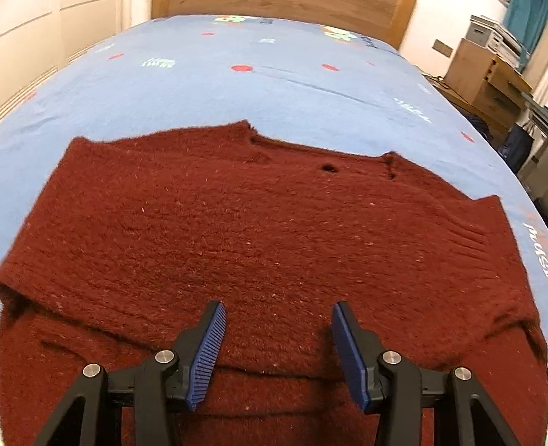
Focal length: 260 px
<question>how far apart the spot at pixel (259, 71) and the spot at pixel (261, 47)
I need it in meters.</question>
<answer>Best guess: 0.253 meters.</answer>
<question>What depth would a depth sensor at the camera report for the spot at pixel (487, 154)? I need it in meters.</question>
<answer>The camera is 0.529 meters from the spot at pixel (487, 154).</answer>
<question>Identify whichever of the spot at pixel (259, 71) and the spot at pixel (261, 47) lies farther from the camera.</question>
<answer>The spot at pixel (261, 47), I'd say.</answer>
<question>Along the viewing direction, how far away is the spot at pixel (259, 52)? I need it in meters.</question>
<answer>It's roughly 0.624 meters from the lens.</answer>
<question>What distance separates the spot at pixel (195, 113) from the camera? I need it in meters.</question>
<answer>Looks like 0.363 meters.</answer>
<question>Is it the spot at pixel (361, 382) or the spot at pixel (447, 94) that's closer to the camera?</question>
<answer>The spot at pixel (361, 382), by the look of it.</answer>
